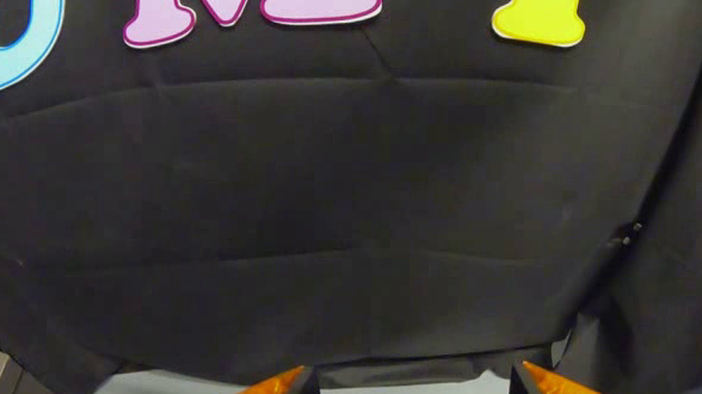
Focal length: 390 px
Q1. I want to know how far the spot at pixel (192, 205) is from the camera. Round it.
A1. 60 centimeters

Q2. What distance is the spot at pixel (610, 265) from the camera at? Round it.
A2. 72 centimeters

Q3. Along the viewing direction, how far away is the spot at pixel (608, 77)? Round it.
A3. 47 centimeters

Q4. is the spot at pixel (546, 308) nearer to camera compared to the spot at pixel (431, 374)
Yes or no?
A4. Yes

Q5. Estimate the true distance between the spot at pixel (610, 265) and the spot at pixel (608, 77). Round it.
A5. 52 centimeters

